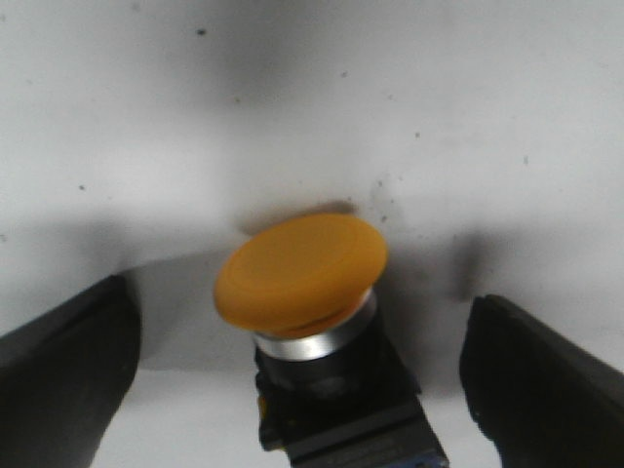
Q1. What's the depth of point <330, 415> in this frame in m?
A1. Approximately 0.104 m.

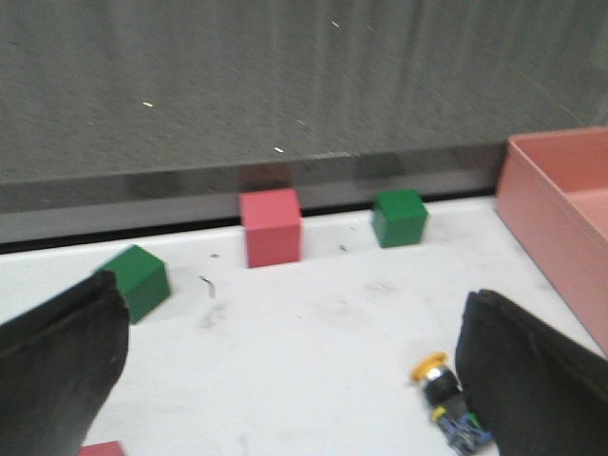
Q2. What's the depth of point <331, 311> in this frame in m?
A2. Approximately 0.471 m.

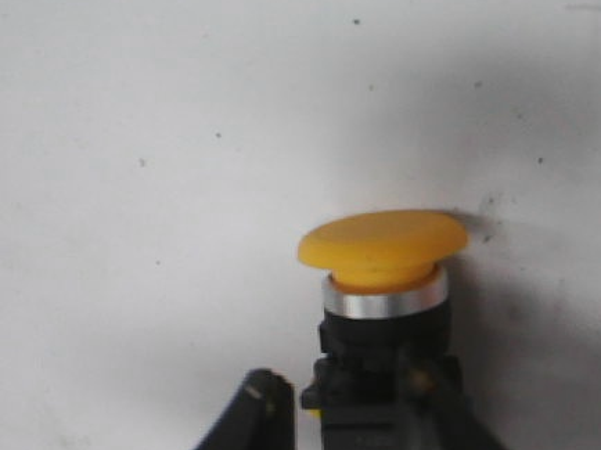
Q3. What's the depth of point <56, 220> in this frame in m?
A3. Approximately 0.189 m.

